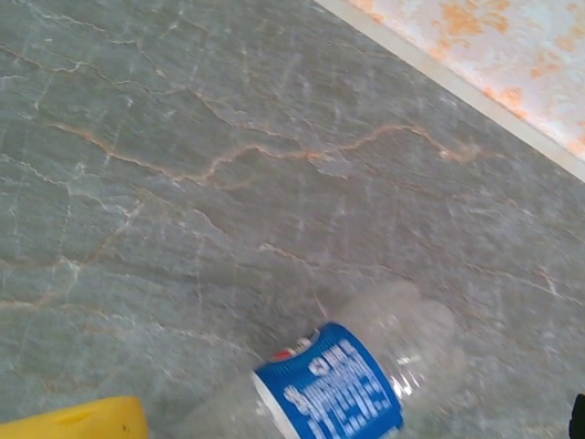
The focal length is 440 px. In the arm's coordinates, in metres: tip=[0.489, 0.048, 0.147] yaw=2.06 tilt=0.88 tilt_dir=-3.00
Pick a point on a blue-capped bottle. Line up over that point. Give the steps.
Blue-capped bottle: at (311, 424)
Spot straight below the gripper: (279, 418)
Error right in the picture ≈ 0.012 m
Error up in the picture ≈ -0.002 m
Picture right, in the arm's axes = (cos(yaw), sin(yaw)) = (cos(2.06), sin(2.06)) = (-0.470, 0.883)
Picture up, in the arm's axes = (-sin(yaw), cos(yaw)) = (-0.883, -0.470)
Move = error right × picture right + error up × picture up = 0.012 × (-0.470, 0.883) + (-0.002) × (-0.883, -0.470) = (-0.004, 0.012) m
Target = tip + move = (0.489, 0.048) + (-0.004, 0.012) = (0.485, 0.060) m
Distance to move = √((-0.004)² + 0.012²) = 0.013 m
Lined up to begin with (within 0.02 m)? 0.013 < 0.02, so yes
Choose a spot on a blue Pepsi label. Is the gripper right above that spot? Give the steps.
Blue Pepsi label: at (334, 392)
Spot straight below the gripper: (279, 418)
Error right in the picture ≈ 0.019 m
Error up in the picture ≈ 0.009 m
Picture right, in the arm's axes = (cos(yaw), sin(yaw)) = (cos(2.06), sin(2.06)) = (-0.470, 0.883)
Picture up, in the arm's axes = (-sin(yaw), cos(yaw)) = (-0.883, -0.470)
Move = error right × picture right + error up × picture up = 0.019 × (-0.470, 0.883) + 0.009 × (-0.883, -0.470) = (-0.017, 0.013) m
Target = tip + move = (0.489, 0.048) + (-0.017, 0.013) = (0.472, 0.061) m
Distance to move = √((-0.017)² + 0.013²) = 0.021 m
Lined up (within 0.02 m)? 0.021 ≥ 0.02, so no
